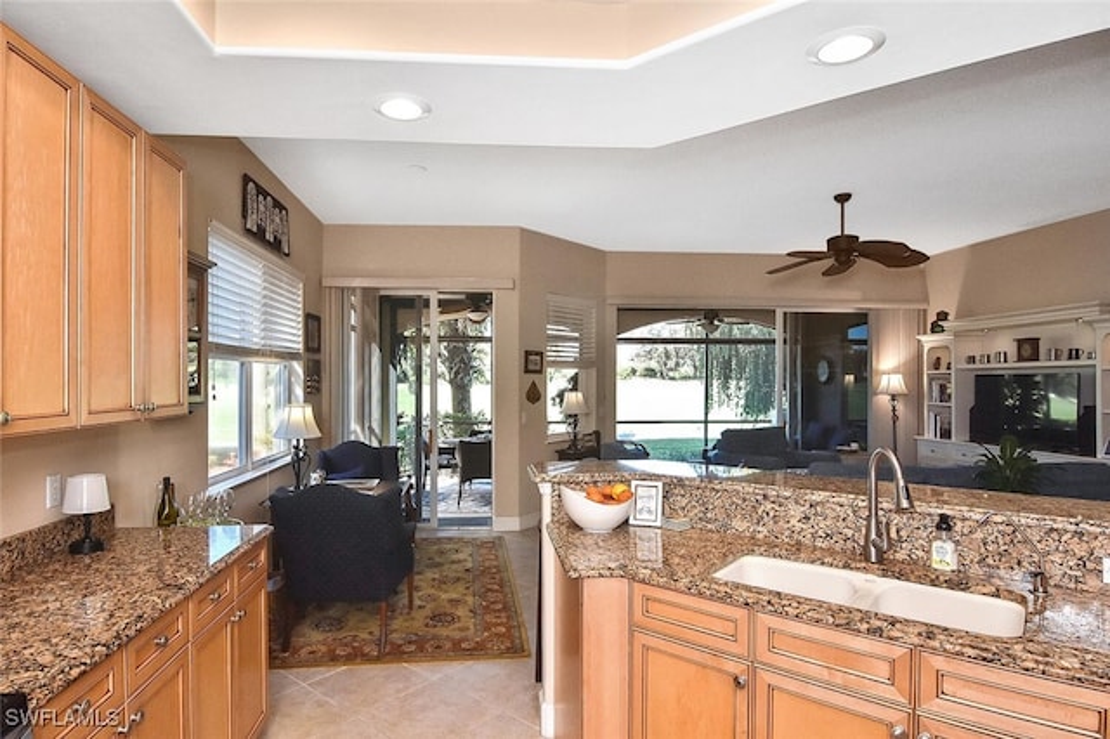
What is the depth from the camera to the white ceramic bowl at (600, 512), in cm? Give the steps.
Edge pixels: (560, 498), (630, 511)
Actual size parallel to the image plane ≈ 26.1 cm
Apparent size = sqrt((630 - 560)^2 + (511 - 498)^2) = 71 px
Focal length ≈ 610 px
Distance from the camera = focal length * actual size / apparent size = 610 * 26.1 / 71 = 224.2 cm
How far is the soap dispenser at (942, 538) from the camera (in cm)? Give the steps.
Edge pixels: (944, 512), (944, 570)
Actual size parallel to the image plane ≈ 16.6 cm
Apparent size = 570 - 512 = 58 px
Distance from the camera = focal length * actual size / apparent size = 610 * 16.6 / 58 = 174.6 cm
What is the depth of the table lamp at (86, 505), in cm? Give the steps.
Edge pixels: (87, 473), (87, 554)
Actual size parallel to the image plane ≈ 26.4 cm
Apparent size = 554 - 473 = 81 px
Distance from the camera = focal length * actual size / apparent size = 610 * 26.4 / 81 = 198.8 cm
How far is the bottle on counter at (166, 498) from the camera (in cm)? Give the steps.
Edge pixels: (167, 476), (166, 528)
Actual size parallel to the image plane ≈ 21.4 cm
Apparent size = sqrt((167 - 166)^2 + (528 - 476)^2) = 52 px
Distance from the camera = focal length * actual size / apparent size = 610 * 21.4 / 52 = 251.0 cm
